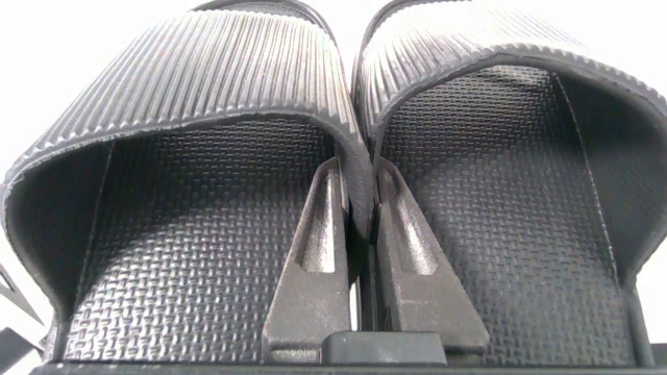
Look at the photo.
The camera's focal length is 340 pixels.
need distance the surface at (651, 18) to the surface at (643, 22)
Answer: About 0.8cm.
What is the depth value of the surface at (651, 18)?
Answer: About 31.8cm.
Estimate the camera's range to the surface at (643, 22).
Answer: About 31.7cm.
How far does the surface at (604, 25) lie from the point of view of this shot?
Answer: About 31.9cm.
